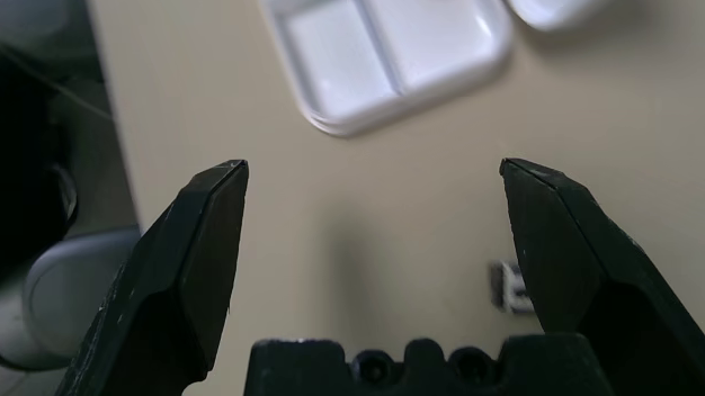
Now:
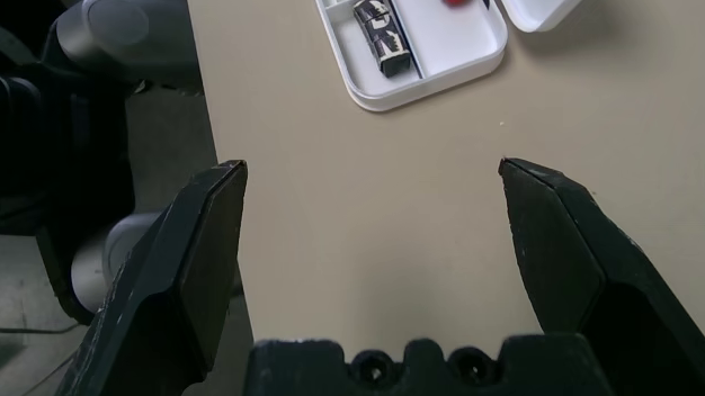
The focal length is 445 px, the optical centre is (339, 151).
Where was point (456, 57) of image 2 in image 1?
[441, 59]
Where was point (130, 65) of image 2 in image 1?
[47, 61]
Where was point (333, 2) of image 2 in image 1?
out of view
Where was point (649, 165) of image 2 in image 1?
[695, 199]
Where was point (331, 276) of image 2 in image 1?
hidden
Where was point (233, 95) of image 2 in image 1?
[151, 115]
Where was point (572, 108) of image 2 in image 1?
[593, 124]
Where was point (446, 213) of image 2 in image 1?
[435, 269]
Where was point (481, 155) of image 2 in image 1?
[477, 190]
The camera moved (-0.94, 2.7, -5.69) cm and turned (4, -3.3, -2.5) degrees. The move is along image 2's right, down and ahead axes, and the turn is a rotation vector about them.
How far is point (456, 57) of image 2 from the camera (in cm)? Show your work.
Same point in image 1: (441, 59)
Lens distortion: small
With the camera's turn undone = (441, 59) rotated by (-4, 3.3, 2.5) degrees = (470, 95)
Disparity in y = 95 - 57 = 38 px
Pixels from centre = 95 - 151 = -56 px
Depth = (focal length · move down - pixels from centre · move ahead) / disparity = (445 · 2.7 - (-56) · (-5.69)) / 38 = (1201.5 - 318.64) / 38 = 882.86 / 38 = 23.2 cm
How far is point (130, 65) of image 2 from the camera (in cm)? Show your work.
Same point in image 1: (47, 61)
Lens distortion: small
With the camera's turn undone = (47, 61) rotated by (-4, 3.3, 2.5) degrees = (89, 84)
Disparity in x = 89 - 130 = -41 px
Pixels from centre = 89 - 339 = -250 px
Depth = (focal length · move right - pixels from centre · move ahead) / disparity = (445 · (-0.94) - (-250) · (-5.69)) / (-41) = (-418.3 - 1422.5) / (-41) = -1840.8 / (-41) = 44.9 cm
